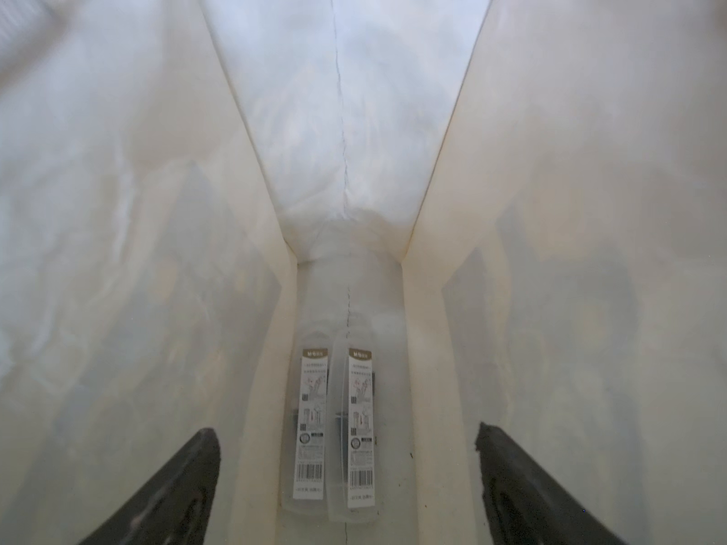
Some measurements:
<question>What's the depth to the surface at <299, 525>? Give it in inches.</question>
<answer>9.1in</answer>
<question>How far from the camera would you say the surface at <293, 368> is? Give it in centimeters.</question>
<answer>28.3cm</answer>
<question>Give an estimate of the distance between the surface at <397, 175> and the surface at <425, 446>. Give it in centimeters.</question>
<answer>19.8cm</answer>
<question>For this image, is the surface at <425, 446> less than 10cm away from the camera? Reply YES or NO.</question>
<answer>NO</answer>
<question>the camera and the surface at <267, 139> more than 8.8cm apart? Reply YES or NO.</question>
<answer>YES</answer>
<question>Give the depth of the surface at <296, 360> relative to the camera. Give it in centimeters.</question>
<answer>28.5cm</answer>
